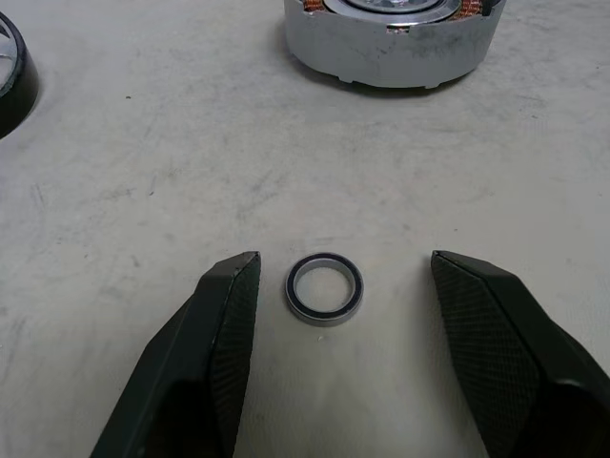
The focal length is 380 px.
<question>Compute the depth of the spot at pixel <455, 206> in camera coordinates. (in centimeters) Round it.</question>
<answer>11 centimeters, roughly.</answer>
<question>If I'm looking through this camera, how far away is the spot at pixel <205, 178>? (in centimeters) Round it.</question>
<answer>Looks like 12 centimeters.</answer>
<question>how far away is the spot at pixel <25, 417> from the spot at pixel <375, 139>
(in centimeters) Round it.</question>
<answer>Close to 12 centimeters.</answer>
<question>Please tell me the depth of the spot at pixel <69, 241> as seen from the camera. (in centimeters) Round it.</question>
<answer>Its depth is about 11 centimeters.</answer>
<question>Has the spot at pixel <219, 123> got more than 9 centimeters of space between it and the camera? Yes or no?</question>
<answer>yes</answer>
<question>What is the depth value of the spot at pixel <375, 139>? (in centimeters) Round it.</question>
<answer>Approximately 13 centimeters.</answer>
